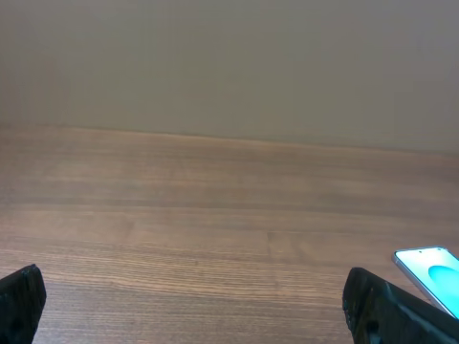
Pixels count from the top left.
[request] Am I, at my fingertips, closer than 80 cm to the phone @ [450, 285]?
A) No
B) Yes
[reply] B) Yes
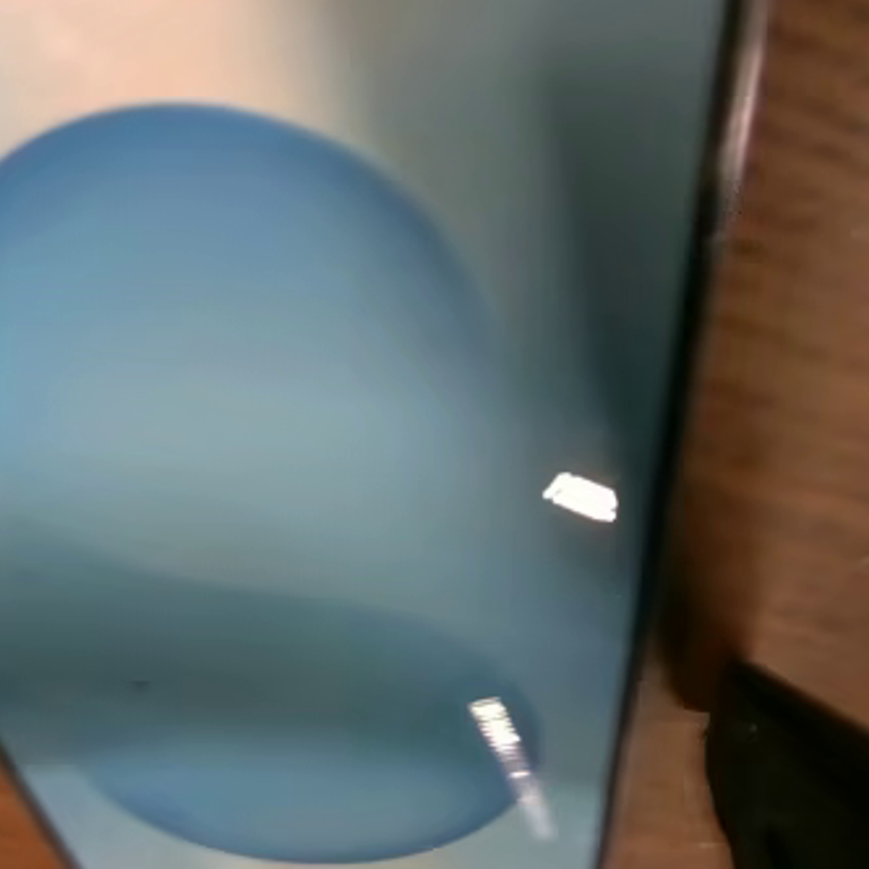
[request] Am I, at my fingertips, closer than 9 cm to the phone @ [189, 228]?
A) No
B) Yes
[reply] B) Yes
